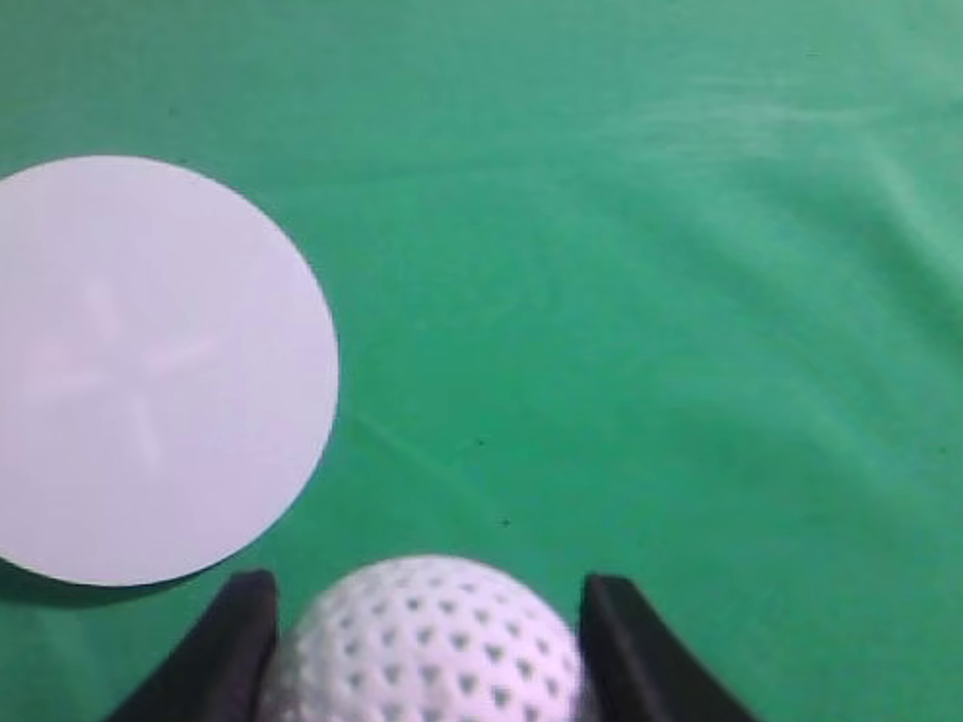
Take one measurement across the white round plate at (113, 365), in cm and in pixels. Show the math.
True span ≈ 11.8 cm
Edge pixels: (110, 158), (110, 585)
Span in the image = 585 - 158 = 427 px
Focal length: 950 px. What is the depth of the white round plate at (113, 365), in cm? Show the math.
Distance = focal length * true span / span in the image = 950 * 11.8 / 427 = 26.3 cm
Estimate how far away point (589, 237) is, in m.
0.284
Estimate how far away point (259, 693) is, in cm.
9.7
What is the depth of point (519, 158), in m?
0.285
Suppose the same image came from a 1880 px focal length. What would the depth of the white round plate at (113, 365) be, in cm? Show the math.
Distance = focal length * true span / span in the image = 1880 * 11.8 / 427 = 52.0 cm
